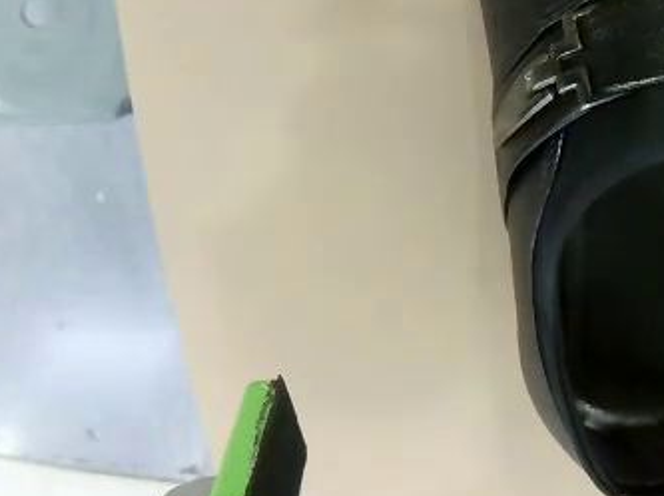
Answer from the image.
Tell me how far into the scene the buckled shoe located at (651, 92) sits, measured from the camera. -> 12.9 cm.
Report the depth value at pixel (505, 12). -> 17.1 cm.
In terms of depth, which comes first from the camera: pixel (192, 469) or pixel (292, 244)? -> Pixel (292, 244).
Tell me how far into the scene pixel (48, 425) sits, measured from the camera. -> 167.3 cm.
Estimate the camera's range to pixel (429, 343). -> 27.1 cm.
Guess how far pixel (278, 293) is from the lens. -> 27.1 cm.
